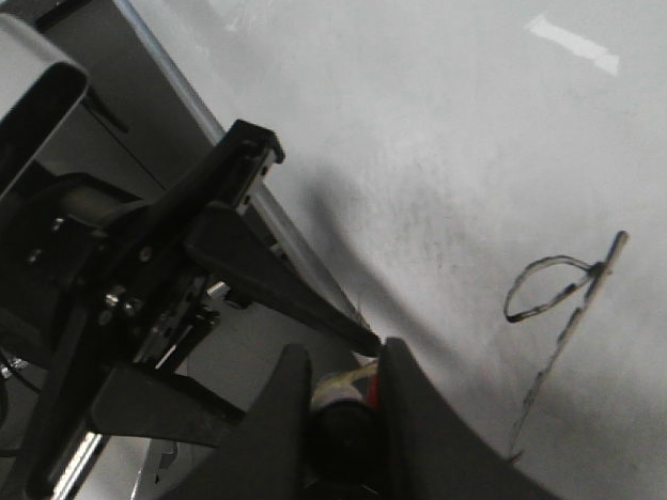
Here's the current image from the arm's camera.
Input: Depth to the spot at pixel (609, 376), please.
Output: About 184 mm.
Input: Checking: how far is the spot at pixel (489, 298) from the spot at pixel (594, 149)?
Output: About 73 mm.
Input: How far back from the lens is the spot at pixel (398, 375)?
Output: About 94 mm.
